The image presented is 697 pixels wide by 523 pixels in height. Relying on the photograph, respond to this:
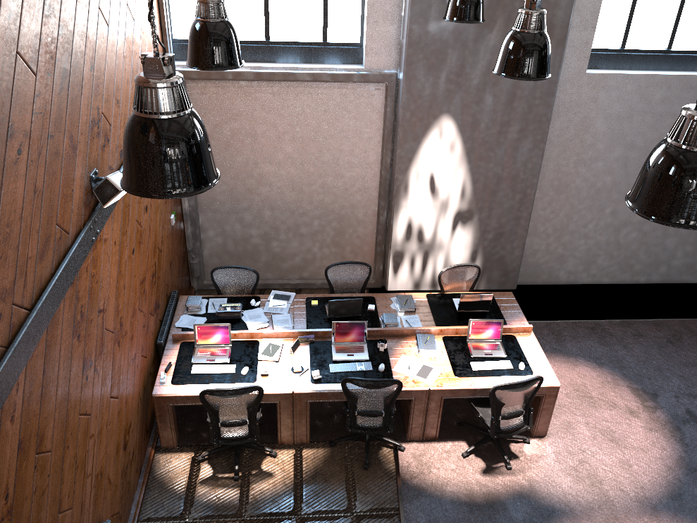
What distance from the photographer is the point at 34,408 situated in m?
3.66

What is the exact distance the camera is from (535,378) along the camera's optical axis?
600 centimetres

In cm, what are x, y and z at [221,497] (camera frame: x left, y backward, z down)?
(121, -598, 226)

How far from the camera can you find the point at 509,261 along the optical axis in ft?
28.9

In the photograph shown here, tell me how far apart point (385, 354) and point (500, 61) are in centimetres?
327

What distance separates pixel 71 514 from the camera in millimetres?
4232

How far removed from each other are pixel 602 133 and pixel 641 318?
105 inches

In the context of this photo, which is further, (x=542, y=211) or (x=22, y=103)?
(x=542, y=211)

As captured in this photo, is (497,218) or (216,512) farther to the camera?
(497,218)

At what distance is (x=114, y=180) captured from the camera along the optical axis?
4.67 m

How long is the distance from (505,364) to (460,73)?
3415mm

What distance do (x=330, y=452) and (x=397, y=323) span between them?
1608 millimetres

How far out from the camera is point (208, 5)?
453 centimetres

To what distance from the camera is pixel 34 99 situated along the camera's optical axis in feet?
12.1

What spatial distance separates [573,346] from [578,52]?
372 cm

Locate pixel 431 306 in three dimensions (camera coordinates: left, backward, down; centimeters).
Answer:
(-100, -753, 54)

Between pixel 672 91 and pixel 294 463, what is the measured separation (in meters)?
6.56

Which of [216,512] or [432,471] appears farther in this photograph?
[432,471]

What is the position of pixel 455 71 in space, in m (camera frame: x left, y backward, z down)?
(-1.26, -7.38, -2.24)

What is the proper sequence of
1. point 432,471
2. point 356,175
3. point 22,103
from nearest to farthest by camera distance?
1. point 22,103
2. point 432,471
3. point 356,175

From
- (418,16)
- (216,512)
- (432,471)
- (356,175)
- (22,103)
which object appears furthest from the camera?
(356,175)

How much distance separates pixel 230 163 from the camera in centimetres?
812

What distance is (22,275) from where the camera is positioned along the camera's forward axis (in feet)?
11.5
